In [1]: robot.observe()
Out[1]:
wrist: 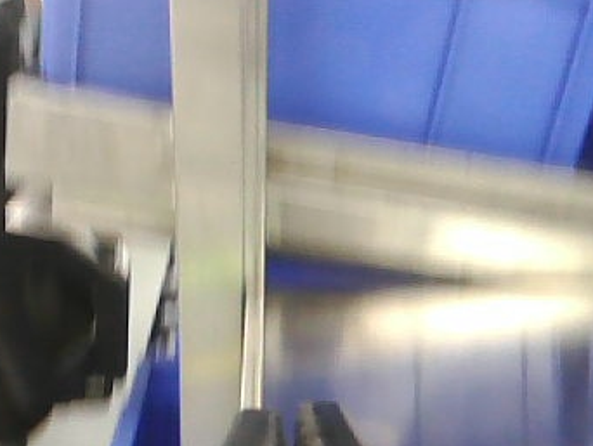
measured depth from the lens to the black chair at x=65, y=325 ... 1123 mm
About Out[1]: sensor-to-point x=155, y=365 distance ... 1043 mm
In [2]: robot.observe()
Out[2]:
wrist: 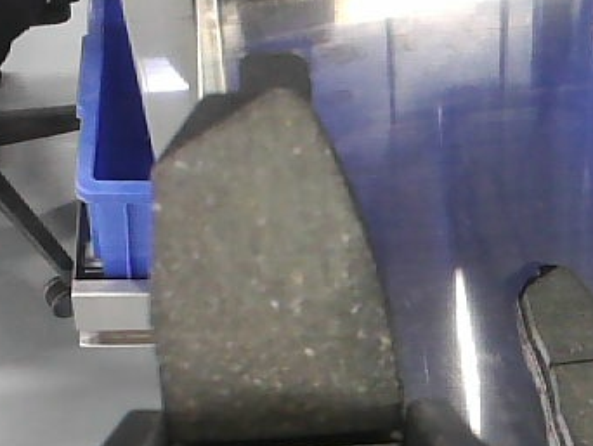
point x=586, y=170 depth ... 446 mm
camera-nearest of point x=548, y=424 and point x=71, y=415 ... Point x=548, y=424
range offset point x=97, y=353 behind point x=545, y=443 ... 916 mm
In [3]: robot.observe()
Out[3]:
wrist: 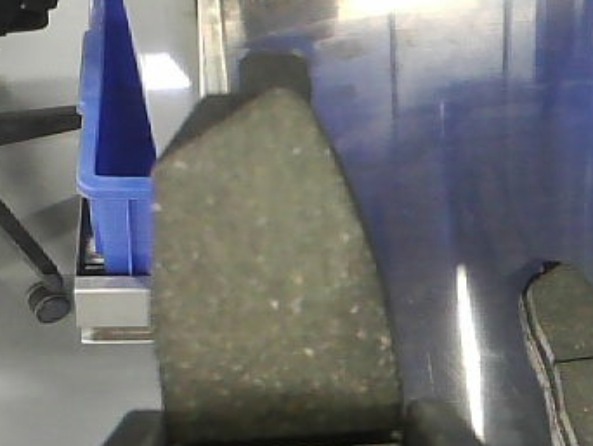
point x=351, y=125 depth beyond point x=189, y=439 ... 353 mm
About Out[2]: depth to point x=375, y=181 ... 443 mm
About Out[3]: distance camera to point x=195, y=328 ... 116 mm
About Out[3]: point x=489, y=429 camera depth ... 353 mm
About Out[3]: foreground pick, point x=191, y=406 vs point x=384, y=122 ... Point x=191, y=406
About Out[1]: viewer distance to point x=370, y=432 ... 454 mm
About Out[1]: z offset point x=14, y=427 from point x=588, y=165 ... 296 mm
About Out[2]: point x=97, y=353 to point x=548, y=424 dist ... 1004 mm
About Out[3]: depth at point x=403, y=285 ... 397 mm
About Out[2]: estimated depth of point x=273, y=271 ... 117 mm
